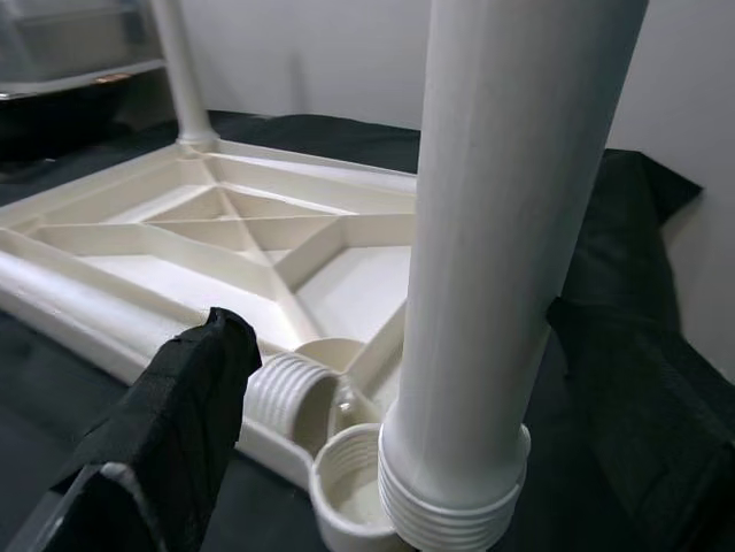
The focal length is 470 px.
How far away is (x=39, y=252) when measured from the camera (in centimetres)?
39.0

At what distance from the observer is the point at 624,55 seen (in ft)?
0.277

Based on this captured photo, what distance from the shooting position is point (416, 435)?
4.96 inches

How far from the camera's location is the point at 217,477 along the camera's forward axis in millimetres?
80

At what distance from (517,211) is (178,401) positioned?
66mm

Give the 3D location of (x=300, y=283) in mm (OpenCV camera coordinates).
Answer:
(-58, 6, 369)

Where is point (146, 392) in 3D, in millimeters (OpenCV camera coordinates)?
(-33, 17, 68)

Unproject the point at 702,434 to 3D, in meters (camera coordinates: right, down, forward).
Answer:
(0.043, 0.021, 0.061)

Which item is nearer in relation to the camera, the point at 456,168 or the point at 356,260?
the point at 456,168

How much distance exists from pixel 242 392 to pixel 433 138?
6.3 centimetres

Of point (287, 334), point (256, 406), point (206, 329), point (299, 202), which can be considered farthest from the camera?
point (299, 202)

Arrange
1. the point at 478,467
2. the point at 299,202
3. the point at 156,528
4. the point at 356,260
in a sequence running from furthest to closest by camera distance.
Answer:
the point at 299,202, the point at 356,260, the point at 478,467, the point at 156,528

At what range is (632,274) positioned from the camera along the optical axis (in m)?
0.365

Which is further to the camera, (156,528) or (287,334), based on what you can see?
(287,334)

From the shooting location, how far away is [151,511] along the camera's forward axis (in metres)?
0.061

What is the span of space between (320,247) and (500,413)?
0.294 meters

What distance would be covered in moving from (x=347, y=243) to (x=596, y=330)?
1.114 ft

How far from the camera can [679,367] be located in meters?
0.069

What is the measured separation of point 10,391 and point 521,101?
35.6 centimetres

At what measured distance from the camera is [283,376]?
8.92 inches

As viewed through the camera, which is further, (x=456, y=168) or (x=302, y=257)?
(x=302, y=257)

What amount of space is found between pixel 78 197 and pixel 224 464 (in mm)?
508

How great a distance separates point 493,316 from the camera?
0.330 feet
